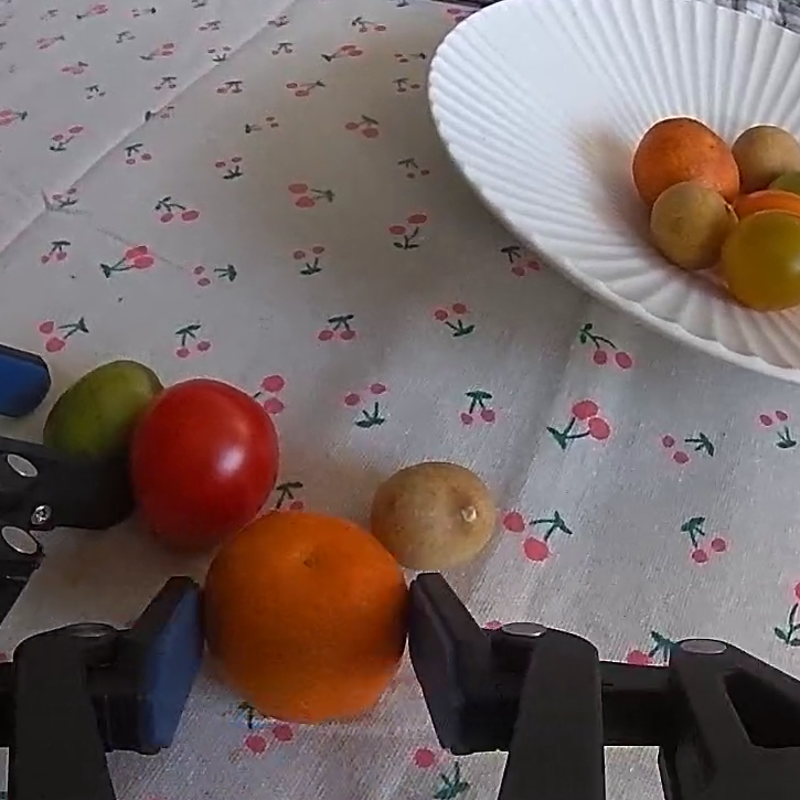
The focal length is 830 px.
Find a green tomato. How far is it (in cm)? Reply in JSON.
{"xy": [777, 258], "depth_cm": 20.2}
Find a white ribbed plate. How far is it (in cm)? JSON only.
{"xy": [550, 89], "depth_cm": 27.7}
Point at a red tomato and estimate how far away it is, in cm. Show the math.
Pixel: (206, 443)
Opposite edges: (132, 472), (279, 454)
Size in the image = √((279 − 132)² + (472 − 454)²) = 148 px
Actual size ≈ 3.4 cm
Depth = focal length × actual size / size in the image = 830 × 3.4 / 148 = 19.1 cm
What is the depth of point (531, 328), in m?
0.24
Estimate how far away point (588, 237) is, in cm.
22.3
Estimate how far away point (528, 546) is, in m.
0.19
